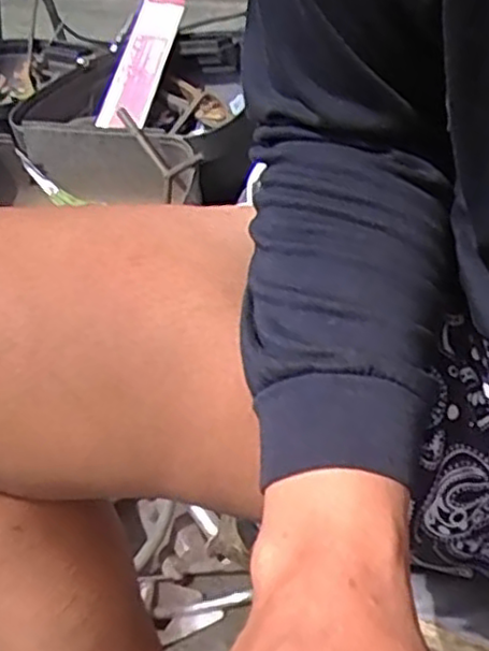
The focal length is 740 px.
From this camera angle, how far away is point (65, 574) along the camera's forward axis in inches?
15.69

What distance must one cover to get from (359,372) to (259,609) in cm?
9.6

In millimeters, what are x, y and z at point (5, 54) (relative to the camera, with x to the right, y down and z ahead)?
(-509, -579, 1557)

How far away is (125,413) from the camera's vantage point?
33.9 centimetres

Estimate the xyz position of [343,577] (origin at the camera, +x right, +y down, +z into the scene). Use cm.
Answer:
(3.2, 8.2, 24.6)

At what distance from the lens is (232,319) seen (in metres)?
0.361

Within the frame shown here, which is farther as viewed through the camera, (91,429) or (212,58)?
(212,58)

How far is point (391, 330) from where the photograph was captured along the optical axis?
30.8 cm

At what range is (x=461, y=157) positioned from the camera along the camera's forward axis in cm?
30.4

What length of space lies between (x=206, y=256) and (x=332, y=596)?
186 millimetres

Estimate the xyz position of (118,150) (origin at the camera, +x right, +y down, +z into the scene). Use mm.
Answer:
(-171, -237, 999)

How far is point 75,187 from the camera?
1.052 meters

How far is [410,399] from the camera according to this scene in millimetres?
295

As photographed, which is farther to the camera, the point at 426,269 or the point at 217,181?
the point at 217,181

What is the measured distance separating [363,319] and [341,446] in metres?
0.058

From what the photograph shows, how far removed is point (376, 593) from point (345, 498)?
3.4cm

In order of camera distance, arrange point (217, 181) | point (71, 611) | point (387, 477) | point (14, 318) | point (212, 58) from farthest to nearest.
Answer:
point (212, 58) → point (217, 181) → point (71, 611) → point (14, 318) → point (387, 477)

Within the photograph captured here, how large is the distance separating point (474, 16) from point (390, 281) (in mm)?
112

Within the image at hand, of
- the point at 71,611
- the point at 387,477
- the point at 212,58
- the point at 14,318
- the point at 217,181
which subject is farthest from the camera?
the point at 212,58

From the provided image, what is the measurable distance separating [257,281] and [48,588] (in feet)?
0.654

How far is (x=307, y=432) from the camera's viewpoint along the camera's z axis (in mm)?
284

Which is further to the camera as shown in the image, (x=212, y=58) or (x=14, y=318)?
(x=212, y=58)

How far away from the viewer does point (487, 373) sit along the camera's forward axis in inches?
15.86
